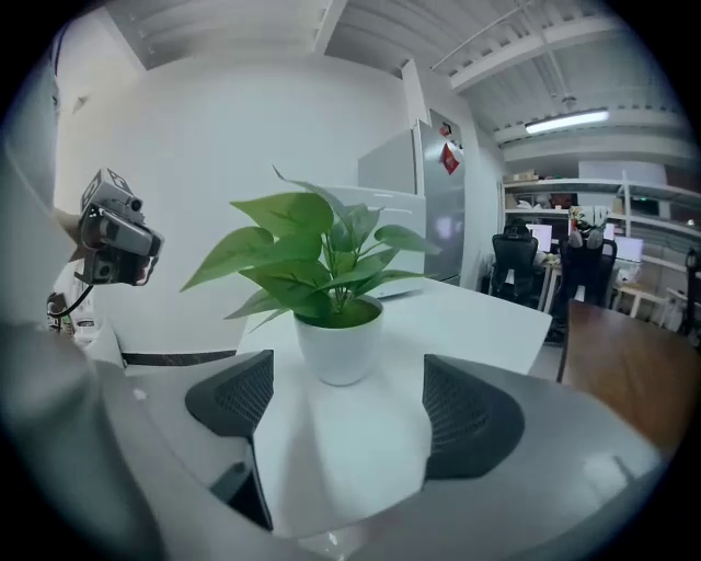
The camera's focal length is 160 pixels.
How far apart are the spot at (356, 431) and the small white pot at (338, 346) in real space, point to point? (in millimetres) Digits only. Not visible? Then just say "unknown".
75
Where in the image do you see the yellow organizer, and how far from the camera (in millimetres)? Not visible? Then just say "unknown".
unknown
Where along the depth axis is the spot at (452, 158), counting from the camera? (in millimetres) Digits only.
740
